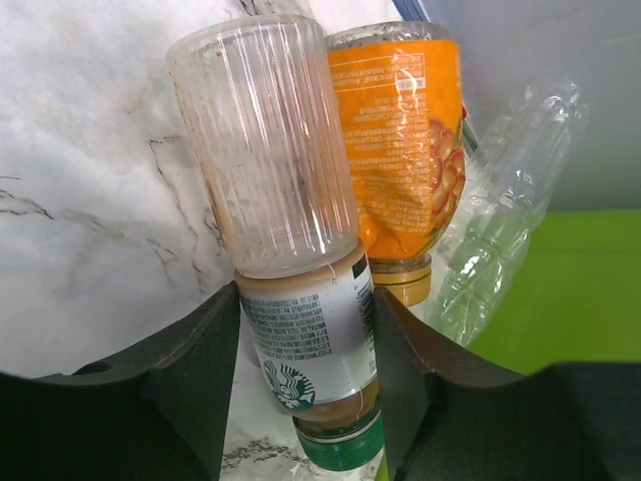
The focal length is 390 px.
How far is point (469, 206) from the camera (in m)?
0.23
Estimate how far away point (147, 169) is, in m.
0.14
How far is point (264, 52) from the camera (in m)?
0.10
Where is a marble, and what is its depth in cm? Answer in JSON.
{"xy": [112, 253], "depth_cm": 13.3}
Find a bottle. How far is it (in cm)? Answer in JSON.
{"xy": [252, 80], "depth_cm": 10.6}
